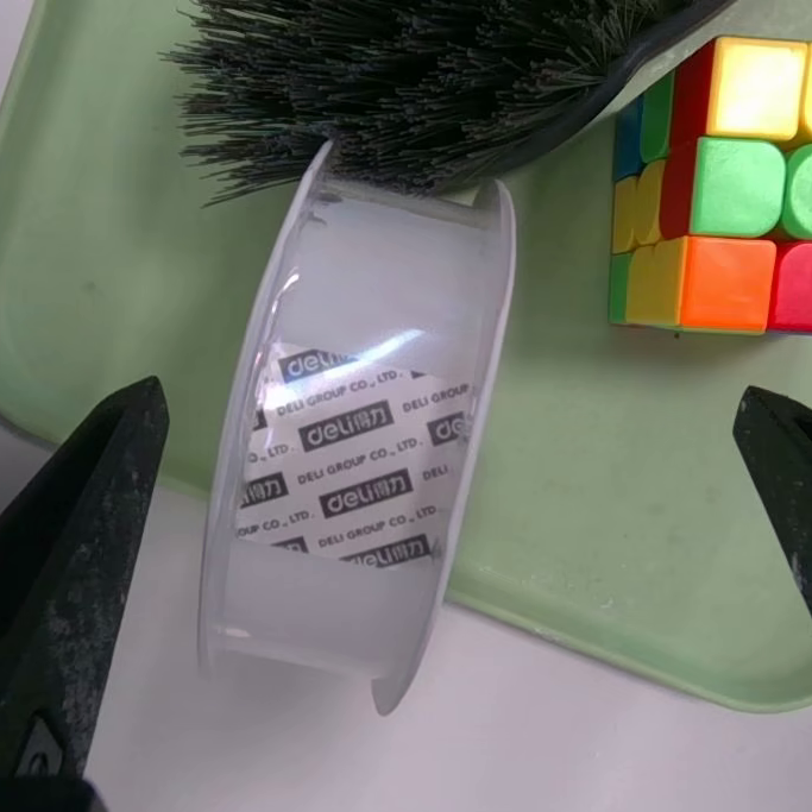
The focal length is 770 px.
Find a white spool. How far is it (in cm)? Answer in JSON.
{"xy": [351, 452], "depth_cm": 11.3}
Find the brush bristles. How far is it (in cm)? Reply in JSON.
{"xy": [400, 83], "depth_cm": 13.5}
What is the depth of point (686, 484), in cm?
21.4
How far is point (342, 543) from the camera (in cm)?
11.6
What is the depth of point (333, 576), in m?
0.119
